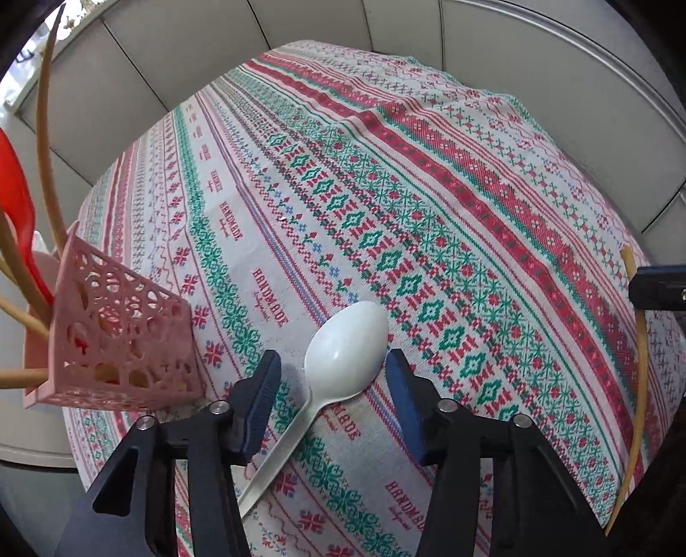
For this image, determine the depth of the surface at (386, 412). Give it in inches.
around 4.6 inches
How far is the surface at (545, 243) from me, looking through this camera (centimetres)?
around 12.5 centimetres
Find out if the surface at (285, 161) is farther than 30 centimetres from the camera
no
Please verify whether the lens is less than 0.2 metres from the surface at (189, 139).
no
